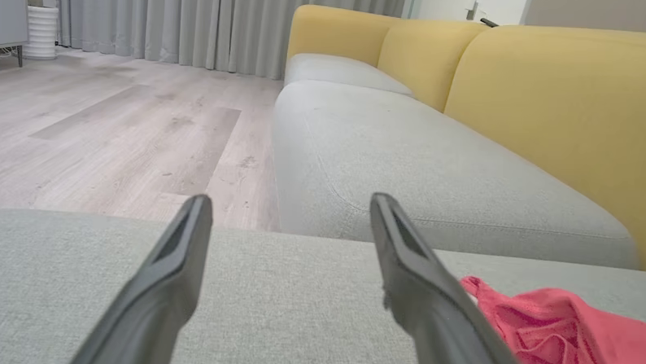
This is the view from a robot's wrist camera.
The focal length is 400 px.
### Which is farther out, the surface at column 56, row 98 or the surface at column 105, row 32?
The surface at column 105, row 32.

### Which is farther out, the surface at column 450, row 67 or the surface at column 89, row 278?
The surface at column 450, row 67.

### Which is farther out, the surface at column 232, row 138 or the surface at column 281, row 132?
The surface at column 232, row 138.

### What distance separates the surface at column 357, row 179 from the camera? No need to be exact.
~2ft.

### Find the distance between the surface at column 56, row 98 and the surface at column 281, row 132. No need to be exact.
~5ft.

